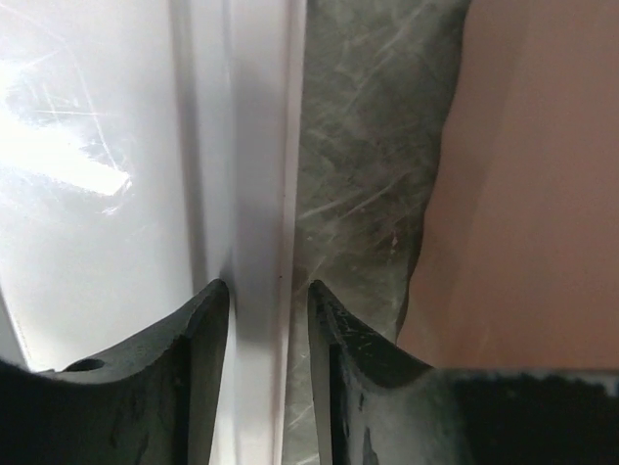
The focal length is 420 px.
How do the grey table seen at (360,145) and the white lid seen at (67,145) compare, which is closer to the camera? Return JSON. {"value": "white lid"}
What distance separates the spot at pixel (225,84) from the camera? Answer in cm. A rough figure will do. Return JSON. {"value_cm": 12}
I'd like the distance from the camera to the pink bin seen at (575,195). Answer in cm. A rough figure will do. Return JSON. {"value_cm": 9}
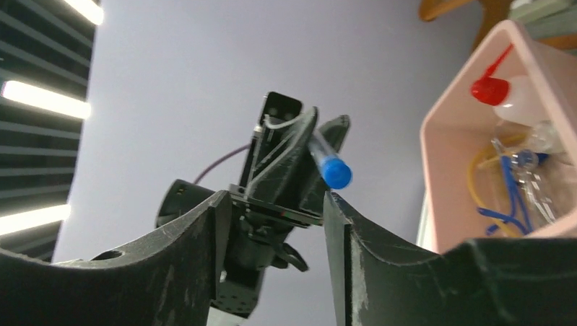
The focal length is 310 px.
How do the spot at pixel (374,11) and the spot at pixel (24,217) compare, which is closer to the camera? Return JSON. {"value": "spot at pixel (374,11)"}
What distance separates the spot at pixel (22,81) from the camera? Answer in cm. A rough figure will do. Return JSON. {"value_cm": 205}
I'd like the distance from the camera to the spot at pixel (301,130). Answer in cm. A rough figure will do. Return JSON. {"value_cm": 21}
